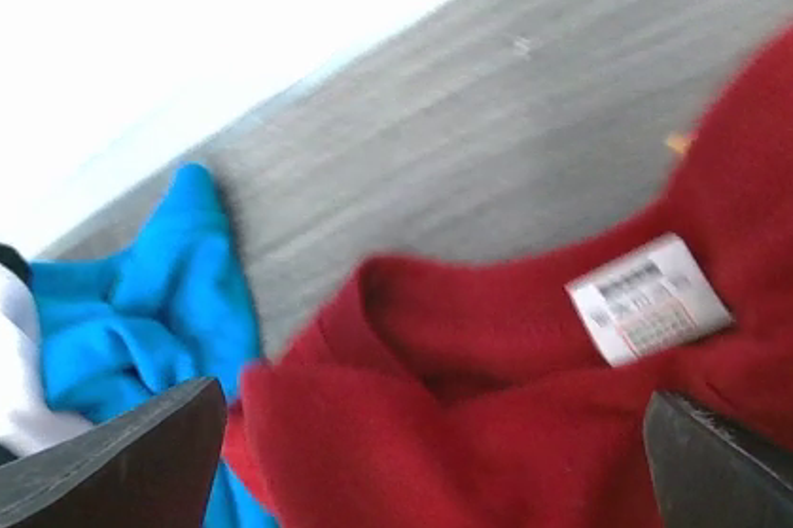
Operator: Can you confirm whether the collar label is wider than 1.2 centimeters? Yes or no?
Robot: yes
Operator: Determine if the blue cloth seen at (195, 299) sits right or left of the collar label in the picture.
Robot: left
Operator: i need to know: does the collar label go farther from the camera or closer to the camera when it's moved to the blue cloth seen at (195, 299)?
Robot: farther
